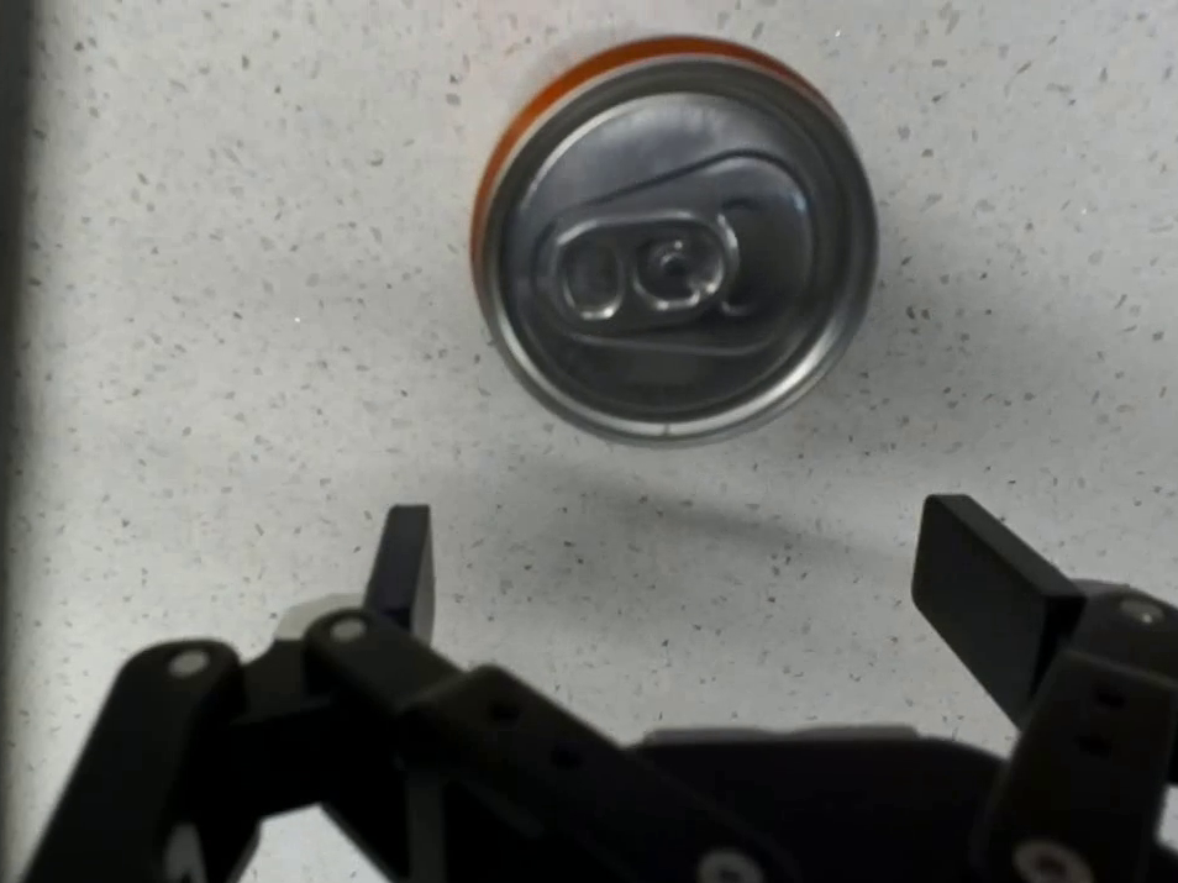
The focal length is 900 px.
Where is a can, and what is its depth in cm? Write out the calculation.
Position in the image: (676, 220)
Endpoints: (471, 240), (876, 240)
Size in pixels = 876 - 471 = 405 px
Real size ≈ 5.4 cm
Distance = focal length * real size / size in pixels = 900 * 5.4 / 405 = 12.0 cm
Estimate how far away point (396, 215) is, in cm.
22.3
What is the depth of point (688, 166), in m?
0.117
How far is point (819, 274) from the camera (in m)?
0.122
